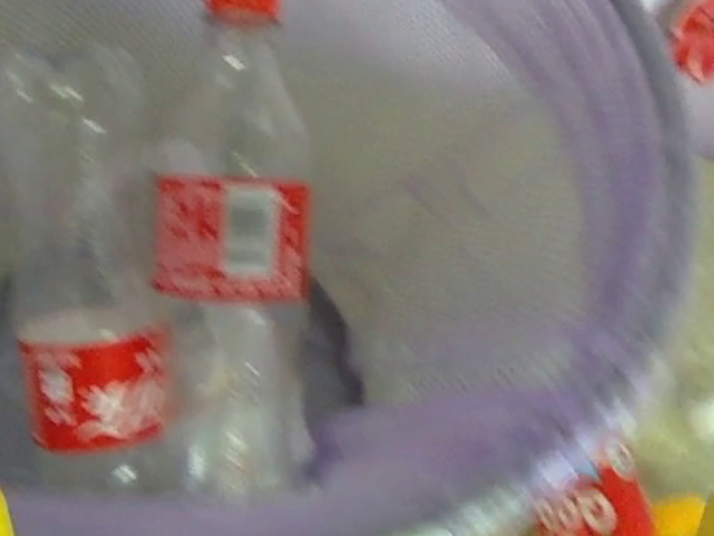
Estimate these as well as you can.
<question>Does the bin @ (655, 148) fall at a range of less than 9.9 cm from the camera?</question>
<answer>No.</answer>
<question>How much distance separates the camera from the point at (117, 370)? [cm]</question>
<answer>30.0 cm.</answer>
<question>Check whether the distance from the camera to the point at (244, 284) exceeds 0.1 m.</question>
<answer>Yes.</answer>
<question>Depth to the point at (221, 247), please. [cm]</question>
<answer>28.3 cm.</answer>
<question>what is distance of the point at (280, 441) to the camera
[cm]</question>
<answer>34.4 cm.</answer>
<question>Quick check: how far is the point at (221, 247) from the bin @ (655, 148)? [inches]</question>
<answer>6.2 in.</answer>
